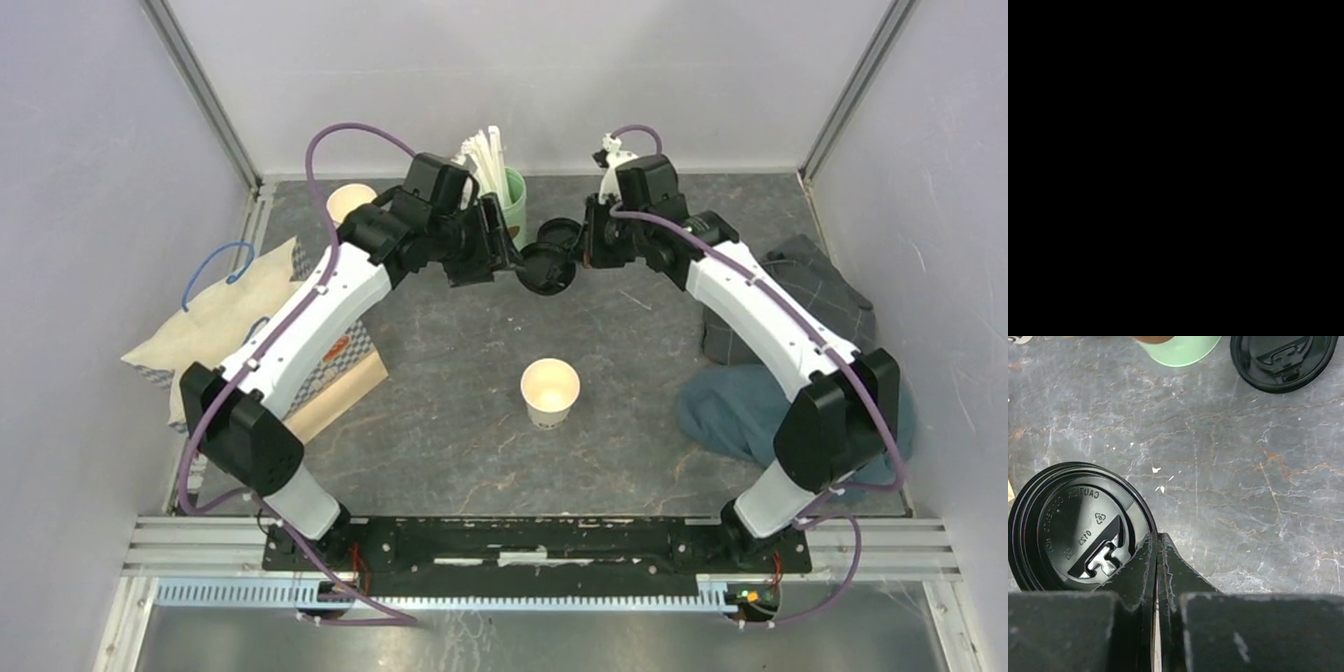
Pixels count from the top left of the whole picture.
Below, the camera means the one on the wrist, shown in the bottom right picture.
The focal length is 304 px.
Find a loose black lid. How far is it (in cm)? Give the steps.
Pixel: (1284, 357)
Endpoints: (1233, 364), (1326, 364)
Size in the image = 1326 - 1233 = 93 px
Real size ≈ 8.4 cm
Distance = focal length · real size / size in the image = 304 · 8.4 / 93 = 27.5 cm
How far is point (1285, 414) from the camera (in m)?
0.31
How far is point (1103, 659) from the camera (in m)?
0.03
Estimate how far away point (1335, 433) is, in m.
0.30
